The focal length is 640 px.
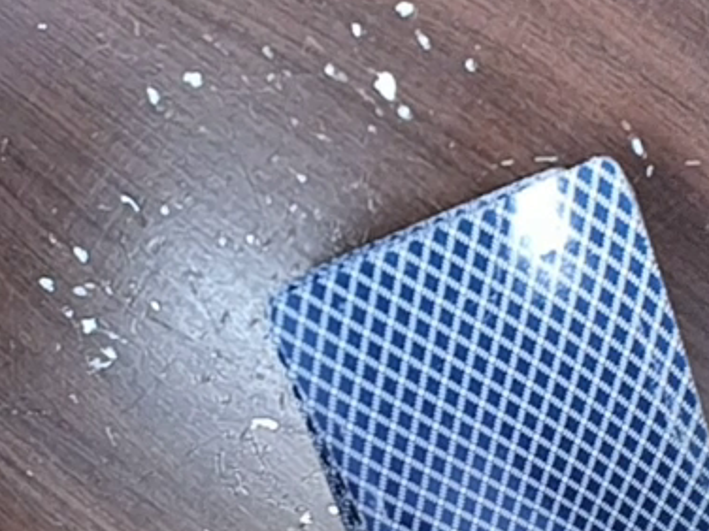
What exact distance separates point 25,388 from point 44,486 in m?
0.029

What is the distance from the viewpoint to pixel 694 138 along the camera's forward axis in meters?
0.109

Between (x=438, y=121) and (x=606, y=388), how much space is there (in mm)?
57

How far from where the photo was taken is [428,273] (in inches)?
3.78

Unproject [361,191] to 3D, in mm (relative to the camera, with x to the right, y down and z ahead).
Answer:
(1, -14, 123)

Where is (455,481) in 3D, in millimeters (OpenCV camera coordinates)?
(16, 34, 98)

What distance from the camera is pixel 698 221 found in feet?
0.366

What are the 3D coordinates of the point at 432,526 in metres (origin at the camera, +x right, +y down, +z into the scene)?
(0.013, 0.043, 0.099)

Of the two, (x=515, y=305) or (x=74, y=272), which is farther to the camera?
(x=74, y=272)

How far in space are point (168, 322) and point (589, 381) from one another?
0.290 feet

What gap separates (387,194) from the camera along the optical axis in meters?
0.122

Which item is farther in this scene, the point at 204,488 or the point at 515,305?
the point at 204,488

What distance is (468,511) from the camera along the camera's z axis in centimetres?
9.8

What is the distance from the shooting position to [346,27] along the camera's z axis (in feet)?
0.387

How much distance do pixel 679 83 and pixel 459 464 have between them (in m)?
0.080

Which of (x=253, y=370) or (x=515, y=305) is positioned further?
(x=253, y=370)

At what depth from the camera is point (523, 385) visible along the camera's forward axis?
0.095 m

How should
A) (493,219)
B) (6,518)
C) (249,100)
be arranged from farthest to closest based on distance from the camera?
1. (6,518)
2. (249,100)
3. (493,219)

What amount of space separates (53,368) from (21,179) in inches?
1.86

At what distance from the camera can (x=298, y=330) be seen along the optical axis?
9.9 cm

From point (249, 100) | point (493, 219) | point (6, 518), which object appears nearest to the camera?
point (493, 219)

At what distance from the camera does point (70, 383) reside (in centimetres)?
14.5
